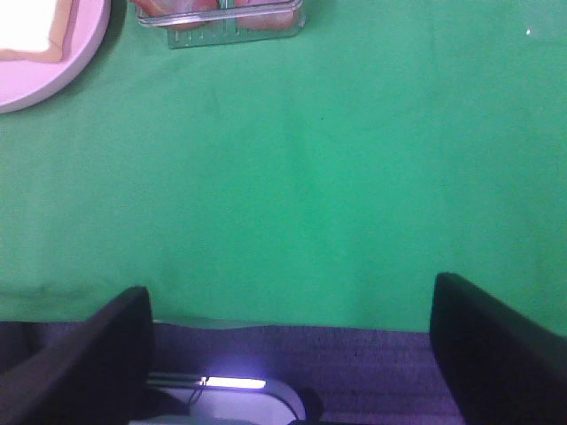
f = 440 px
Q: gripper needs to avoid the plate at pixel (28, 81) — move left or right?
A: right
Q: From the camera's view, does the cheese at pixel (32, 24) sit left or right of the gripper?
A: left
Q: Does a forward translation of 50 centimetres leave the gripper's fingertips short of the point level with the plate at pixel (28, 81)? Write 1 for yes and 0 for no.
A: 0
